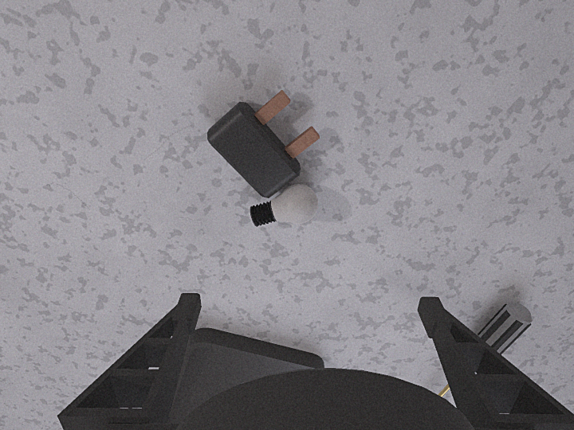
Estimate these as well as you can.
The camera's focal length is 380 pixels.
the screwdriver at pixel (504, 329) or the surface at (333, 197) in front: The surface at (333, 197).
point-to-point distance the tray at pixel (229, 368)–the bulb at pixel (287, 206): 152 millimetres.
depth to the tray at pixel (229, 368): 278 millimetres.
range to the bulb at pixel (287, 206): 190 millimetres.
